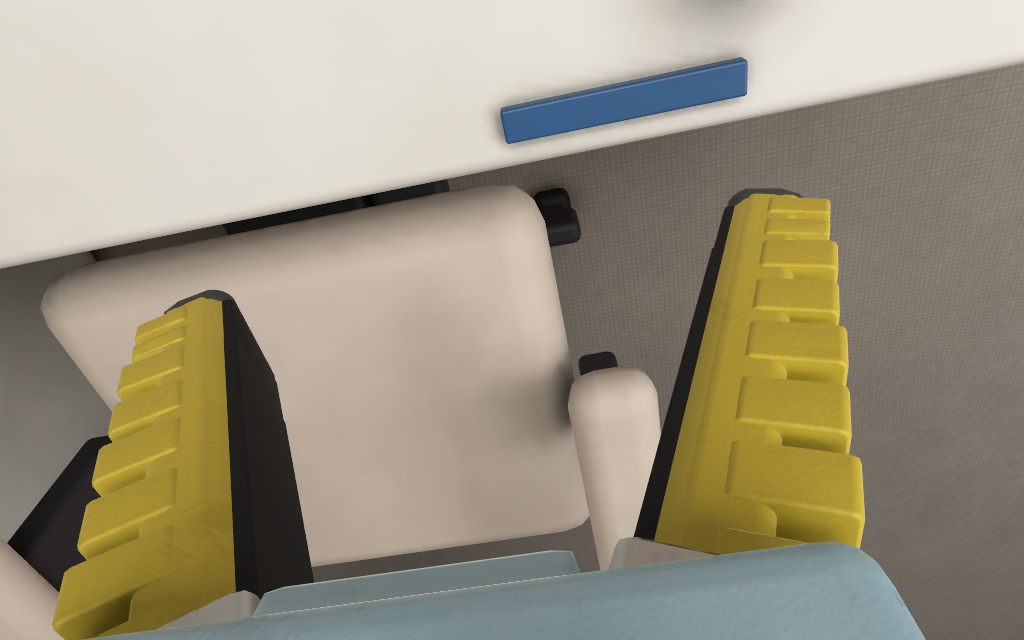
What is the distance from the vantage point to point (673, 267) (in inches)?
50.29

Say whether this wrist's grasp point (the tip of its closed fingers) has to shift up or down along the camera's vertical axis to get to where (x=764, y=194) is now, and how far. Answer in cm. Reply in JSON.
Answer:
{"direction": "up", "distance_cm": 1.9}

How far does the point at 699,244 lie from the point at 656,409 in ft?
2.81

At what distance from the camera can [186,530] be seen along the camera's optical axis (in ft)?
0.25

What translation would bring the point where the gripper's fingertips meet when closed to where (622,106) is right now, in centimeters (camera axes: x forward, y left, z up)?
(21.0, -7.0, 11.6)

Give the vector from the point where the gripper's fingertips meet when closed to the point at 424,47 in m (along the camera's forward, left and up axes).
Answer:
(0.200, 0.042, 0.146)

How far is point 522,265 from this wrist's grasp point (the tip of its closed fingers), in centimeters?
47.9

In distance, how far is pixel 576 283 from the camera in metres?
1.29

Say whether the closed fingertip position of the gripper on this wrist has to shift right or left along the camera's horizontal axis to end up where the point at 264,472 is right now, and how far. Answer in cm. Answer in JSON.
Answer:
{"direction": "left", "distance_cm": 3.2}

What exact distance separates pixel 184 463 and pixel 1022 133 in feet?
4.87

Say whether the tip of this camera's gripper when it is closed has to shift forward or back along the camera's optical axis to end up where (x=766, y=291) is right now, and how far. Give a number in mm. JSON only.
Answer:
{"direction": "back", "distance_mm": 46}

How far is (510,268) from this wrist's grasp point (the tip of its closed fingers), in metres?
0.48

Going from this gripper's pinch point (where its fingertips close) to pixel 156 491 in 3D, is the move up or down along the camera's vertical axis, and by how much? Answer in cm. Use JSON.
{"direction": "down", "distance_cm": 2.9}

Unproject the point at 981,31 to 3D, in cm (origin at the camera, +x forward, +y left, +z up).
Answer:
(34.0, -26.0, 16.0)

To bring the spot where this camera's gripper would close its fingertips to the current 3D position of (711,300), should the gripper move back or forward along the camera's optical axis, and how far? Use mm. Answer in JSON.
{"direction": "back", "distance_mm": 41}

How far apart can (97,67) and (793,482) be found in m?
0.41

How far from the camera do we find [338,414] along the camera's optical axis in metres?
0.72

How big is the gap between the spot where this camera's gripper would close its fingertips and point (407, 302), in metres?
0.50

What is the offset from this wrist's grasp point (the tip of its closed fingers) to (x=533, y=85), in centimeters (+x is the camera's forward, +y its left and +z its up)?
(21.2, -1.9, 12.9)

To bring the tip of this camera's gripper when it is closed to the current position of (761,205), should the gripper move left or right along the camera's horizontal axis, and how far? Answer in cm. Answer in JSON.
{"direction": "right", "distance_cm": 5.5}
